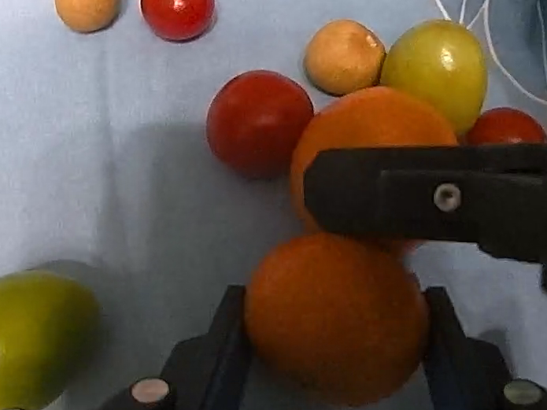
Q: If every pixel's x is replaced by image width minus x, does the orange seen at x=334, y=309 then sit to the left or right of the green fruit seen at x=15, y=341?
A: left
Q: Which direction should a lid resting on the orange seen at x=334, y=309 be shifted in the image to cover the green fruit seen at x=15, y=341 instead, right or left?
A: left
